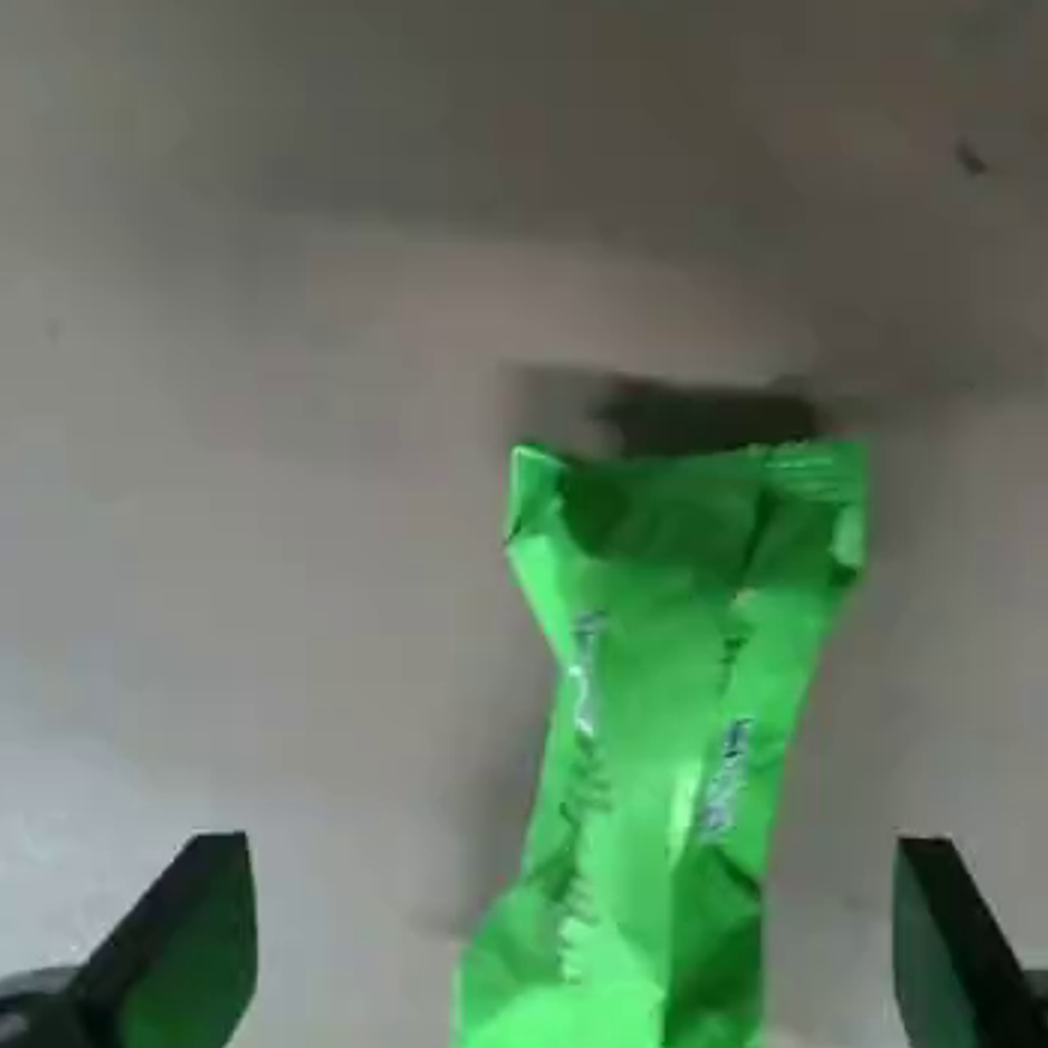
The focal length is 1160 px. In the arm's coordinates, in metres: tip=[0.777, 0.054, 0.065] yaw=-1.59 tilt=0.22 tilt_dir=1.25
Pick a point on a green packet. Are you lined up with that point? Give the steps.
Green packet: at (684, 579)
Spot straight below the gripper: (613, 808)
Gap right in the image ≈ 0.009 m
Gap up in the image ≈ 0.033 m
Image right, in the arm's axes = (cos(yaw), sin(yaw)) = (cos(-1.59), sin(-1.59)) = (-0.019, -1.000)
Image up, in the arm's axes = (-sin(yaw), cos(yaw)) = (1.000, -0.019)
Move = gap right × image right + gap up × image up = 0.009 × (-0.019, -1.000) + 0.033 × (1.000, -0.019) = (0.033, -0.010) m
Goal = tip + move = (0.777, 0.054) + (0.033, -0.010) = (0.810, 0.044) m
Length of the move = √(0.033² + (-0.010)²) = 0.034 m
Lined up (within 0.02 m)? 0.034 ≥ 0.02, so no
